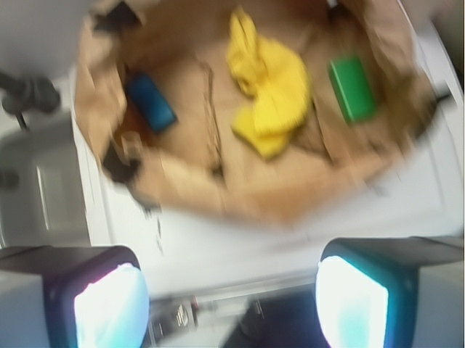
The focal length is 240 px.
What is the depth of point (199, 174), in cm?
14.1
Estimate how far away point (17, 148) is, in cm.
33.6
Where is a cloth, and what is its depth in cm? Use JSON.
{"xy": [269, 90], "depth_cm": 24.3}
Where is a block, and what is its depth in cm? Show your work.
Pixel: (150, 101)
Edges: (138, 110), (161, 94)
Apparent size = √((161 − 138)² + (110 − 94)²) = 28 px
True size ≈ 3.1 cm
Depth = focal length × true size / apparent size = 240 × 3.1 / 28 = 26.6 cm
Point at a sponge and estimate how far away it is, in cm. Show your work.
Pixel: (352, 88)
Edges: (335, 95), (368, 83)
Apparent size = √((368 − 335)² + (95 − 83)²) = 35 px
True size ≈ 3.3 cm
Depth = focal length × true size / apparent size = 240 × 3.3 / 35 = 22.6 cm
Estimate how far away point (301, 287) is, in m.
0.236
